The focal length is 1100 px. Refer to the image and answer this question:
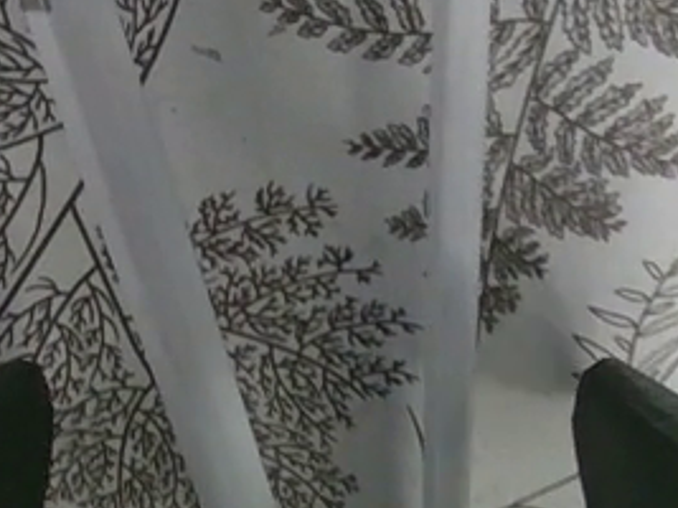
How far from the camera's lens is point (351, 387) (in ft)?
0.511

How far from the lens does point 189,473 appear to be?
0.529ft

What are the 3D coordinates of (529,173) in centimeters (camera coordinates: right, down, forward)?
(2.5, -1.0, 14.3)

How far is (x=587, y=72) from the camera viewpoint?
0.454ft

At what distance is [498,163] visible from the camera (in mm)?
143

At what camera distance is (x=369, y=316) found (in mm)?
151

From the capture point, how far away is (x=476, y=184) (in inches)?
5.66

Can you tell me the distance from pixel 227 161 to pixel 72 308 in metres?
0.031

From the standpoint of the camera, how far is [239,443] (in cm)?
15.9

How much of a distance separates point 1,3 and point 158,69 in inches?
0.82

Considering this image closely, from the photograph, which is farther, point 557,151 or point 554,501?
point 554,501

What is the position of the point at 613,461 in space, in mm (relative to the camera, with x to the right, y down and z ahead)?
(33, 25, 131)

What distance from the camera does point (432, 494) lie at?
0.163 m

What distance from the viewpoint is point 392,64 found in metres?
0.138

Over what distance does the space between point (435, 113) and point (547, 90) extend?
0.014 meters

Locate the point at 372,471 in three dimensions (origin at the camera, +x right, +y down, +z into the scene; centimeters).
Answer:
(0.5, 3.2, 16.1)

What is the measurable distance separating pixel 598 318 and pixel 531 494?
0.030m
